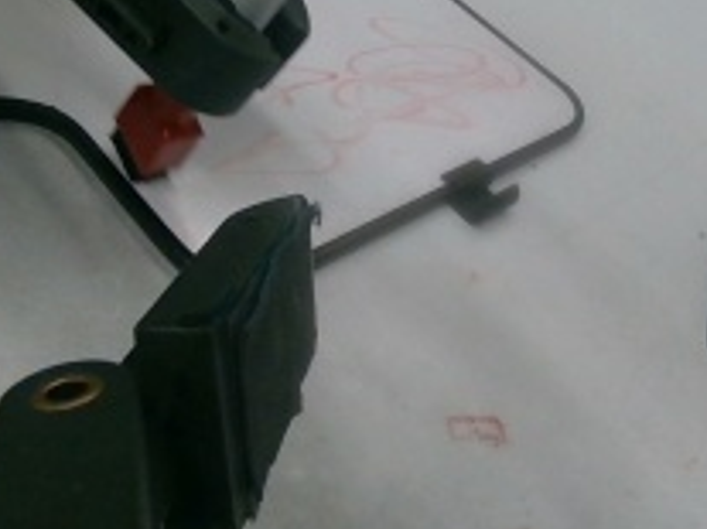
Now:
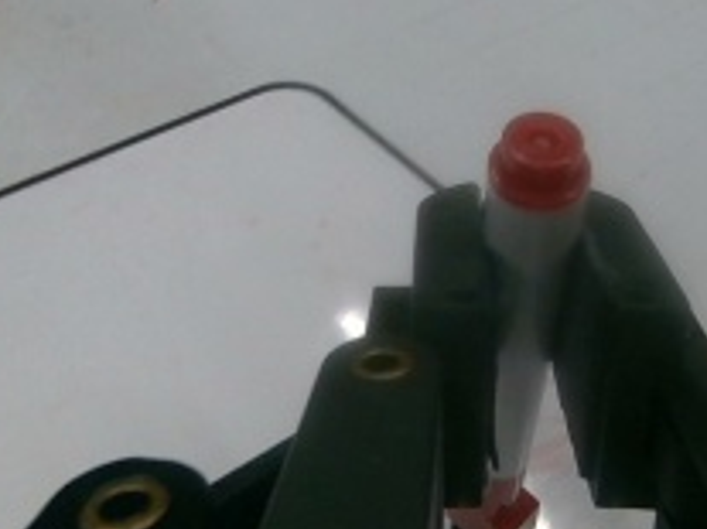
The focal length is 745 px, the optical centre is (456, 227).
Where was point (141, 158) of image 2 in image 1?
out of view
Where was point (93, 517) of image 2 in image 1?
on the gripper
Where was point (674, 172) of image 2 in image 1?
out of view
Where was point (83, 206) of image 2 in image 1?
out of view
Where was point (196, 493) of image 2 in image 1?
on the gripper
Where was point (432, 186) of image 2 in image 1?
out of view
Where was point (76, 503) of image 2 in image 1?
on the gripper
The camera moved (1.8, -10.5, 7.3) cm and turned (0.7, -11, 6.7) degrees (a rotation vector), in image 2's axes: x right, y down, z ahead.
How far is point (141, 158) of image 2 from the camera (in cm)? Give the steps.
Match in image 1: out of view, so can't triangulate
Depth by eye: about 23.9 cm
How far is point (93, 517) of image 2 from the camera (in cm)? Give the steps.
Match in image 1: it moves with the camera, so can't triangulate
Depth by eye: about 5.8 cm
